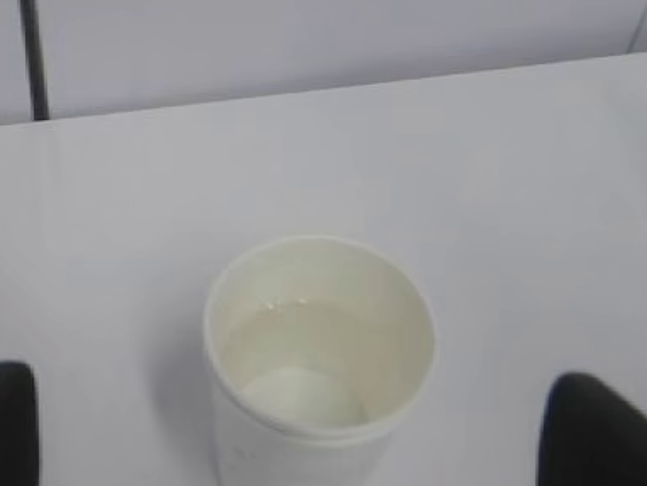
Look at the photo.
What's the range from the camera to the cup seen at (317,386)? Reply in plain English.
Roughly 33 centimeters.
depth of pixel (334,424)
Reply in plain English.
32 centimeters, roughly.
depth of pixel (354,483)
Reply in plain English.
The camera is 28 centimeters from pixel (354,483).
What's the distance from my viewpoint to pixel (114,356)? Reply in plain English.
It's roughly 34 centimeters from the lens.
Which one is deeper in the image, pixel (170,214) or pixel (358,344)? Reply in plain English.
Pixel (170,214) sits farther back.
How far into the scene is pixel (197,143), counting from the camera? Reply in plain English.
That's 44 centimeters.
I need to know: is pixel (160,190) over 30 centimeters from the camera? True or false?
True.
